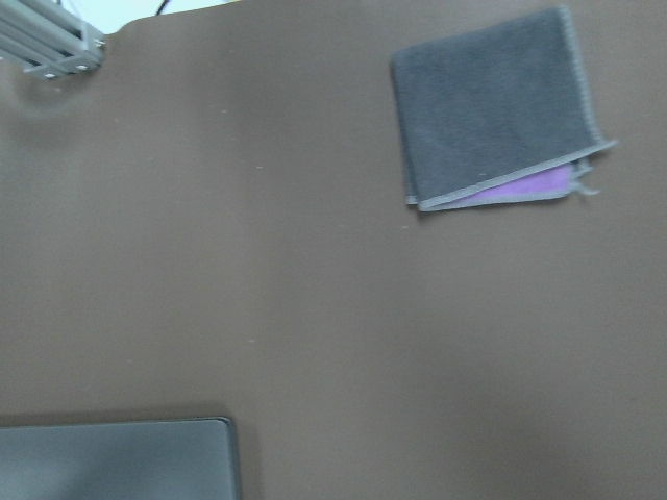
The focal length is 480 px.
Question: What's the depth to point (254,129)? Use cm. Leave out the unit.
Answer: 37.7

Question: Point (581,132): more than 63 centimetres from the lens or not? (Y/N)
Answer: N.

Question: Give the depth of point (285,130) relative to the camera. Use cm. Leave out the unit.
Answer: 37.3

